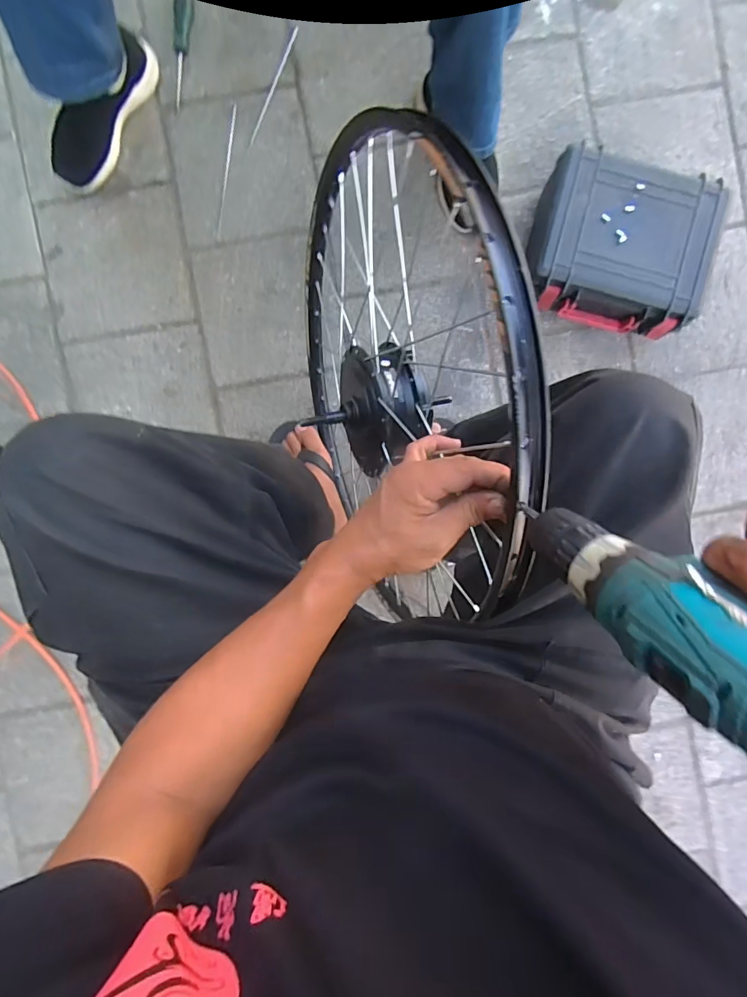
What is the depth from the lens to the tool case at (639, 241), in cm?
77.3
